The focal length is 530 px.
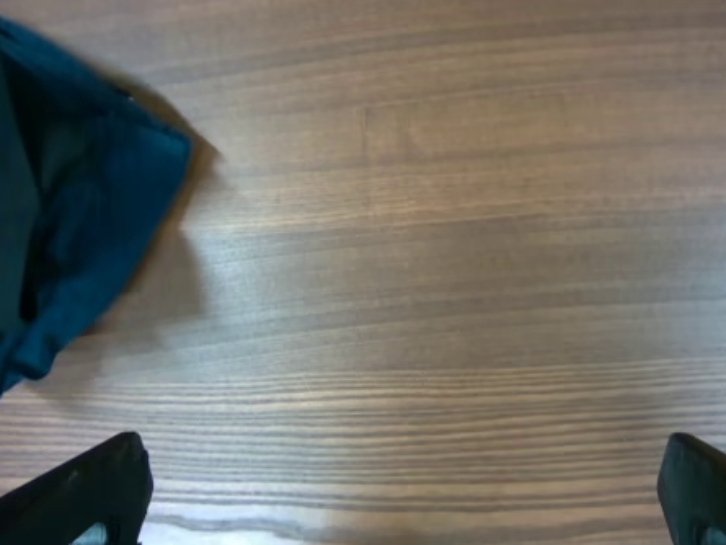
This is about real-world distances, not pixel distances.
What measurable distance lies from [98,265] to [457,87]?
1.041 feet

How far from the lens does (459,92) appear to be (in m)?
0.443

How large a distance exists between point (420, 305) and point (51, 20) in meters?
0.403

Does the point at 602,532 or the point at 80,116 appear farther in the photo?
the point at 602,532

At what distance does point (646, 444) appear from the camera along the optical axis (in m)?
0.415

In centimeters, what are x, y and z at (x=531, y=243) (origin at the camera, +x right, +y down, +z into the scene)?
(14.0, -2.4, 43.2)

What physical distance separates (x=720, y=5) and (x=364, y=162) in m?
0.334

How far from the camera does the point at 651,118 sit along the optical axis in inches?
16.79

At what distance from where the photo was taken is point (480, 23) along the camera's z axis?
0.444m

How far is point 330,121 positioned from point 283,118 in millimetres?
40

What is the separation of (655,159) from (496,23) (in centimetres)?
17.7

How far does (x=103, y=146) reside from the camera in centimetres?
39.1

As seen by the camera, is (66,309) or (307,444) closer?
(66,309)

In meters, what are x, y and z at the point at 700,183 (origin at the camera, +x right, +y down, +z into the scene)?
(0.284, -0.075, 0.420)

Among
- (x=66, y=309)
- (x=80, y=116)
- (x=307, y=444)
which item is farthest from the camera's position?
(x=307, y=444)

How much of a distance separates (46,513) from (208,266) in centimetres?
39.5

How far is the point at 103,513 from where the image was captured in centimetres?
8.5

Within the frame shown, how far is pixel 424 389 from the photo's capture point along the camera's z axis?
43.5cm

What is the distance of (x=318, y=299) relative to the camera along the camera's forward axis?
446mm

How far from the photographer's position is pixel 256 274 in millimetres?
452

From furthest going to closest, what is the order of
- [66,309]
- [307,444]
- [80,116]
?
[307,444] → [66,309] → [80,116]

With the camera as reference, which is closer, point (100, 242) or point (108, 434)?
point (100, 242)

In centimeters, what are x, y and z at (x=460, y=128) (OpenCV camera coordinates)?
(8.3, -12.2, 44.2)
